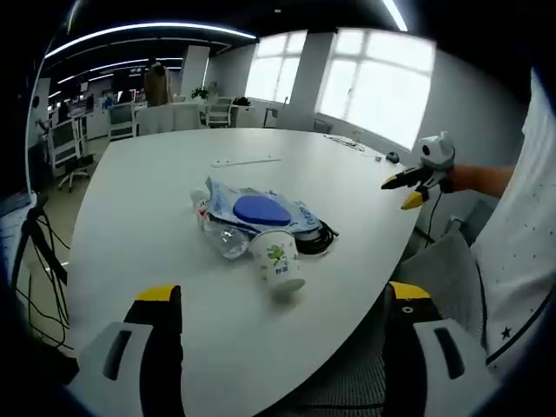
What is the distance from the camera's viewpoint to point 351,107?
238.1cm

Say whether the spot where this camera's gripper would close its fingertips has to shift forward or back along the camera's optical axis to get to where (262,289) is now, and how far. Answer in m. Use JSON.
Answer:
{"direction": "forward", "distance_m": 0.128}

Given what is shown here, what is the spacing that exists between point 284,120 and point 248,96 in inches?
116.07

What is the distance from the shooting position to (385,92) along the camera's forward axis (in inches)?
75.31

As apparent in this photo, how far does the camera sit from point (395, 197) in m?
0.712

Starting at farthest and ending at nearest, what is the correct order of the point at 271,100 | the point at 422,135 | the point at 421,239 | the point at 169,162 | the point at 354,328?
the point at 271,100 > the point at 421,239 > the point at 422,135 > the point at 169,162 > the point at 354,328

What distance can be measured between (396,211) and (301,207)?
43.5 centimetres

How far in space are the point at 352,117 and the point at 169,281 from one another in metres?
2.939

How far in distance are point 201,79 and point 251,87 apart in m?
2.060

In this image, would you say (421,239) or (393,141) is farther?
(393,141)

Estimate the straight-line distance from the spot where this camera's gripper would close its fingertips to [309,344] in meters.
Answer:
0.150

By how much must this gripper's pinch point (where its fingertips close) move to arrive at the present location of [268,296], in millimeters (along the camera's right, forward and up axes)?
(-20, 120, -80)

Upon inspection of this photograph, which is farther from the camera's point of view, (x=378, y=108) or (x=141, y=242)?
(x=378, y=108)

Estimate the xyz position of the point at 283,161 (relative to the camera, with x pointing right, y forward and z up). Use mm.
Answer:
(1, 738, 188)

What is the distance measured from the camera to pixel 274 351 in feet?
0.574

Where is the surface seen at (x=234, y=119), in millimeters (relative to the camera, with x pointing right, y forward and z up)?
(-949, 3168, 1688)

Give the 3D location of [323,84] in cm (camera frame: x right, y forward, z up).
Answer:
(67.8, 254.2, 206.0)

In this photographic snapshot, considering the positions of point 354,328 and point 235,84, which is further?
point 235,84

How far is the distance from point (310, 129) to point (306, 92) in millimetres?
1340

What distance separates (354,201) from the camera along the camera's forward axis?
1.864 ft

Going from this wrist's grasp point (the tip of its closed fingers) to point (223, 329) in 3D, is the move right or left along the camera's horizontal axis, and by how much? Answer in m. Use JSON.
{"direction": "left", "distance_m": 0.073}

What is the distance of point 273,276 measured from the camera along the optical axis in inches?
8.88

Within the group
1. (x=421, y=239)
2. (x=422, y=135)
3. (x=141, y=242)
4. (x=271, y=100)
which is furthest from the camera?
(x=271, y=100)

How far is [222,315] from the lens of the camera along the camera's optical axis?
0.662 ft

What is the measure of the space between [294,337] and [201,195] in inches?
11.84

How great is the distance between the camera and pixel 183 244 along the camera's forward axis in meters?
0.284

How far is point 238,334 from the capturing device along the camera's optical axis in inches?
7.31
